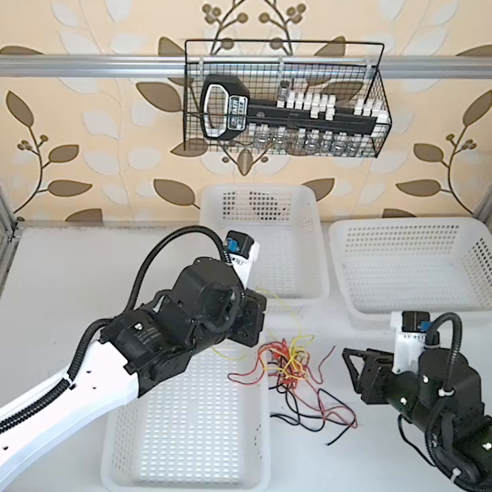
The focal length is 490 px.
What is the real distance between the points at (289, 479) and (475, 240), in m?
0.656
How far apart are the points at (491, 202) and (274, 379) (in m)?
0.733
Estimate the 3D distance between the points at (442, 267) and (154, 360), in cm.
86.3
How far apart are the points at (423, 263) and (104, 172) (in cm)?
76.6
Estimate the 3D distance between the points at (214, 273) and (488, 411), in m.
0.680
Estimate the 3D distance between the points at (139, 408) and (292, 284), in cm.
43.2
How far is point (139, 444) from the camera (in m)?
0.881
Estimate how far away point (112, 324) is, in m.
0.555
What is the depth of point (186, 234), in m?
0.676
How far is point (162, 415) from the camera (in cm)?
91.3
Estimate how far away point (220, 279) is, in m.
0.539
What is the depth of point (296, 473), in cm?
85.9
